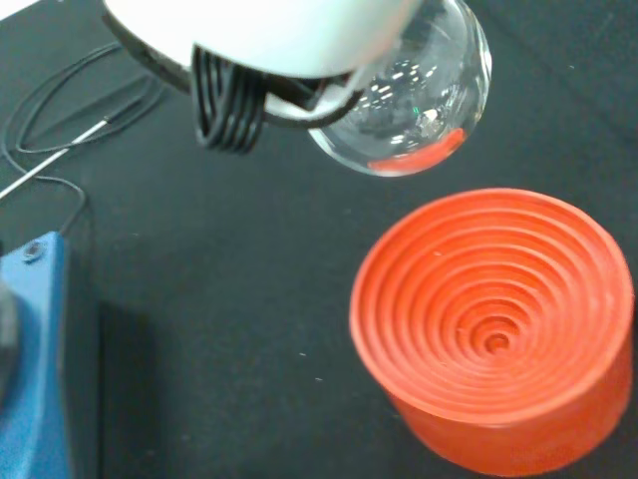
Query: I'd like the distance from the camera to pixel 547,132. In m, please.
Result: Approximately 0.319 metres
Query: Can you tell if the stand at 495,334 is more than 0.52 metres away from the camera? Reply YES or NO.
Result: NO
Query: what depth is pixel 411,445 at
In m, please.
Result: Approximately 0.242 metres
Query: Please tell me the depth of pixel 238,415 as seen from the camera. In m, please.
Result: Approximately 0.280 metres
